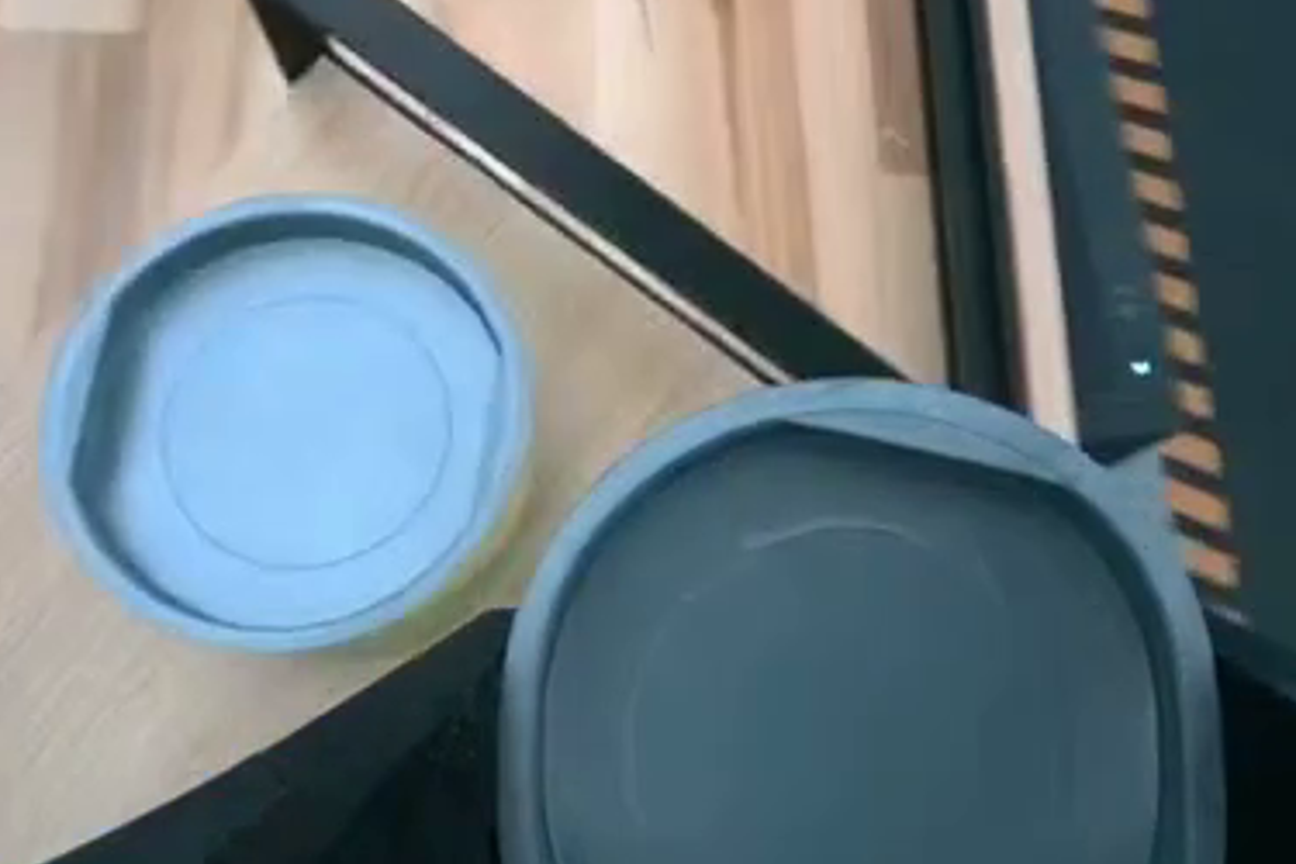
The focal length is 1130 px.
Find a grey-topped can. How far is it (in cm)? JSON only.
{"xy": [292, 395], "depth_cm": 16.1}
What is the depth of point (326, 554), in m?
0.158
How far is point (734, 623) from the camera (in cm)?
10.5
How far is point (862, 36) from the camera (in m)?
0.389
